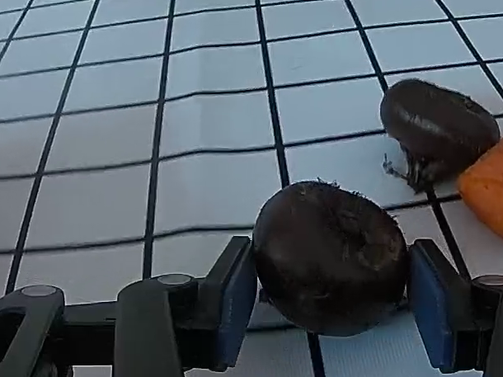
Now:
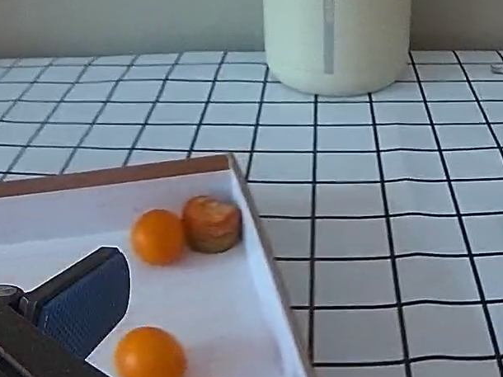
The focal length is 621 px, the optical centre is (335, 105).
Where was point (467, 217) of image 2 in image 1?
[292, 149]
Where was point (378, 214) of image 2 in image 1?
[141, 159]
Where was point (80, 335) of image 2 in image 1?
on the gripper
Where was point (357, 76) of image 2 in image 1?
out of view
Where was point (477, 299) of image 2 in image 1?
hidden
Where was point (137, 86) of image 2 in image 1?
out of view
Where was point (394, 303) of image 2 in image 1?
hidden
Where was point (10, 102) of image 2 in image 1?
out of view
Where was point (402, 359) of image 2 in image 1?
out of view
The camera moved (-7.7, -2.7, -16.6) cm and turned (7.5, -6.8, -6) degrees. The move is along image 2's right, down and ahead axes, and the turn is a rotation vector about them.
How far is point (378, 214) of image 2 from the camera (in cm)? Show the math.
Same point in image 1: (141, 159)
Lens distortion: too large to triangulate
Estimated depth ≈ 39.4 cm
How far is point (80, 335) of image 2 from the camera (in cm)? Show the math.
Same point in image 1: it moves with the camera, so can't triangulate
Estimated depth ≈ 10.9 cm
